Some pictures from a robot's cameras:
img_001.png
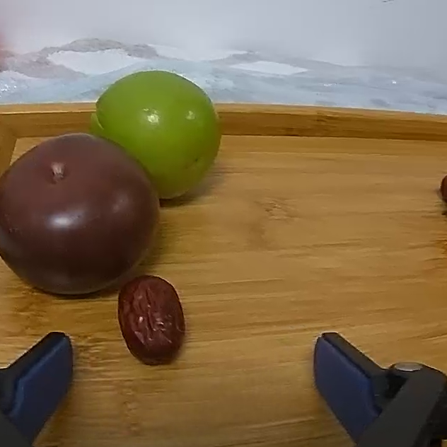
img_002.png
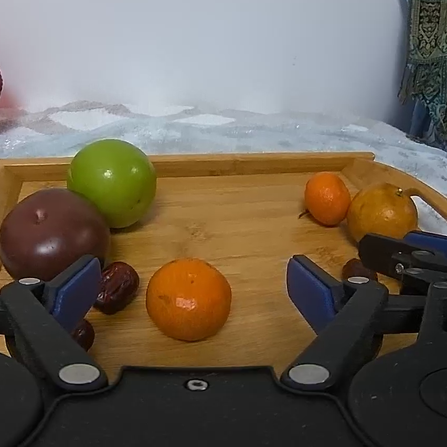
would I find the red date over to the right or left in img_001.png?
left
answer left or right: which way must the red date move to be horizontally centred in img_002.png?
right
